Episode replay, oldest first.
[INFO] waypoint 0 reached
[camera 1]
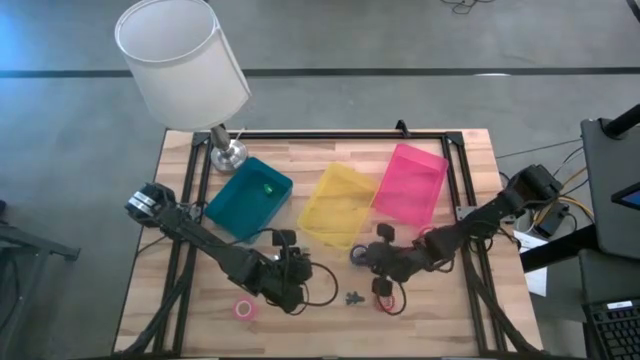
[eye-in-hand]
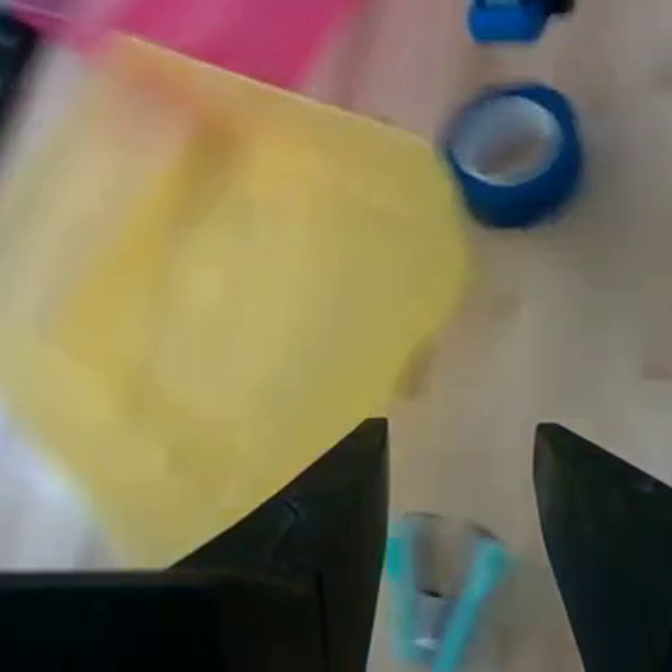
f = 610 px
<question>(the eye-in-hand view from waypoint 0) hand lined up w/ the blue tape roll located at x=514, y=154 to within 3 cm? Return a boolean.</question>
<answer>false</answer>
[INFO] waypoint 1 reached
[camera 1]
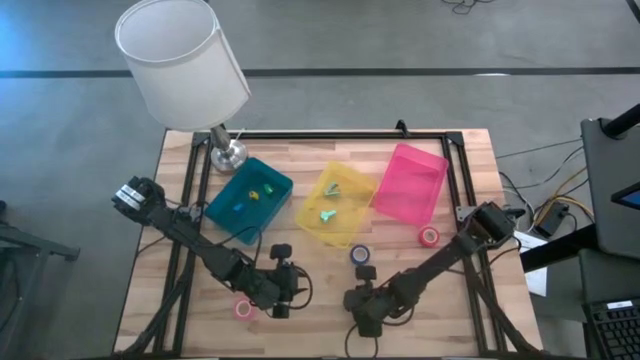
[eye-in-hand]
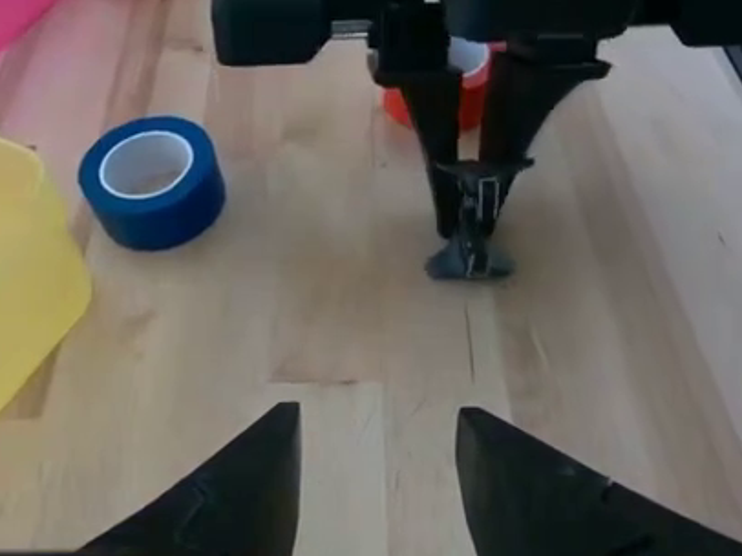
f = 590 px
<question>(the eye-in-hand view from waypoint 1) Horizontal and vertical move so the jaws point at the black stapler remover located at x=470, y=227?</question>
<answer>right by 4.8 cm and up by 1.1 cm</answer>
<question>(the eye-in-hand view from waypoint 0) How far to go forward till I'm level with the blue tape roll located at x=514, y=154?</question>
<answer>18.7 cm</answer>
